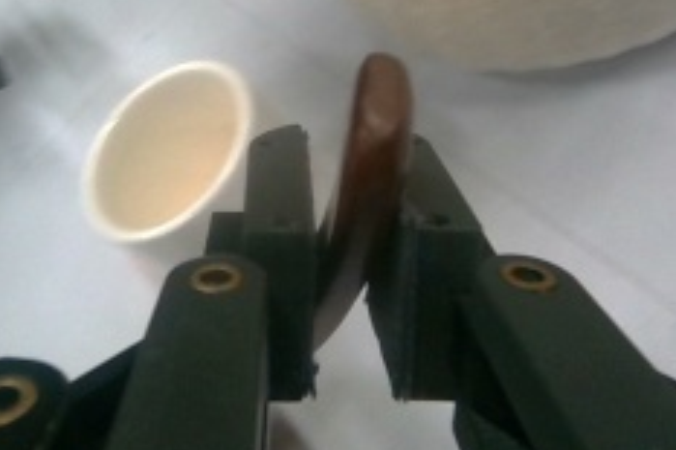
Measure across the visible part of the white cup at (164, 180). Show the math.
Real span ≈ 6.0 cm
Edges: (136, 244), (217, 64)
Apparent span = √((217 - 136)² + (244 - 64)²) = 197 px
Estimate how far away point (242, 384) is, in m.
0.055
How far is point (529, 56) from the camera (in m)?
0.188
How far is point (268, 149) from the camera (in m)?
0.103
